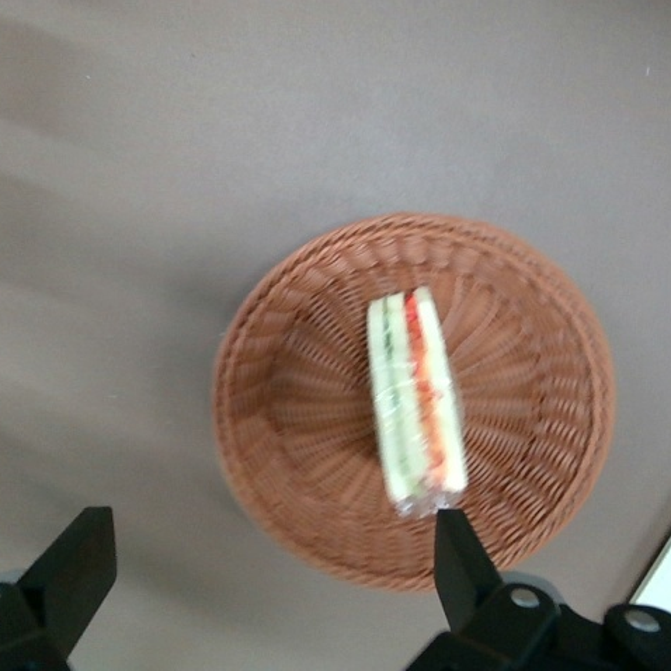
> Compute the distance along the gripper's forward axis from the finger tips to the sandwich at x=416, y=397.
Roughly 0.192 m.
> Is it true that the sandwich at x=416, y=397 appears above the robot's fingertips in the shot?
Yes.
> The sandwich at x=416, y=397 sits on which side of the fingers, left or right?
That's right.
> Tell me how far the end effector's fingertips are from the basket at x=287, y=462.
My estimate: 0.295 m.
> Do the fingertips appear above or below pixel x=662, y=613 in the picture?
The fingertips appear above pixel x=662, y=613 in the picture.
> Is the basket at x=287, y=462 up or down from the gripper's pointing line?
Move the gripper down.
